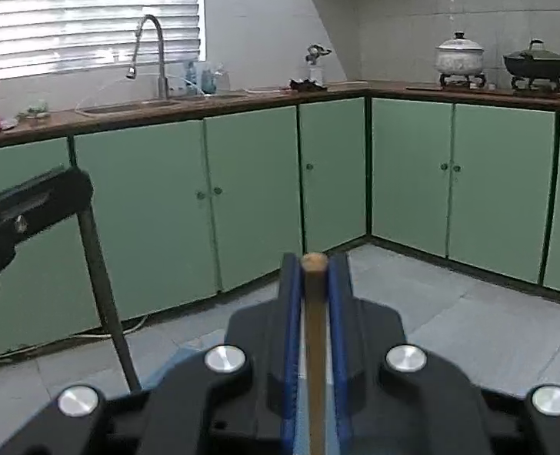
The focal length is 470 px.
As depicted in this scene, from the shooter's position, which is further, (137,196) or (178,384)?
(137,196)

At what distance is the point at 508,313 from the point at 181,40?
6.134ft

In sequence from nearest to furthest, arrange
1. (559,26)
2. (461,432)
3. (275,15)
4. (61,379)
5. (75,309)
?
(461,432), (61,379), (75,309), (559,26), (275,15)

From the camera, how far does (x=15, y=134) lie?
1269 millimetres

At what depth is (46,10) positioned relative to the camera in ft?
5.445

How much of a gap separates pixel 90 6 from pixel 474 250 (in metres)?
1.980

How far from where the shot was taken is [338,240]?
2.268 m

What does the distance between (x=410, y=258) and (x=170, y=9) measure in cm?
164.2

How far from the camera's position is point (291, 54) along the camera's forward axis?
2.466m

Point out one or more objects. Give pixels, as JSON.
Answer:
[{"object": "wooden chopstick", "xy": [317, 419]}]

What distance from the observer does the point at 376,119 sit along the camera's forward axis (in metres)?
2.152

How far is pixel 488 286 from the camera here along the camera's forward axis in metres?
1.848

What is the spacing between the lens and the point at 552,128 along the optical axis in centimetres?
146.6

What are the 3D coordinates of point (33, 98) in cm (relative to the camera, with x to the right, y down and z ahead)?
(-105.1, -50.2, 173.8)

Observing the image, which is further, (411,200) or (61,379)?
(411,200)

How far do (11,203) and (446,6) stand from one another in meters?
2.555

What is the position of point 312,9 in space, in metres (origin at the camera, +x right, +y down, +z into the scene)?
(0.176, -1.231, 2.471)

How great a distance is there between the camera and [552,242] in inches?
62.73
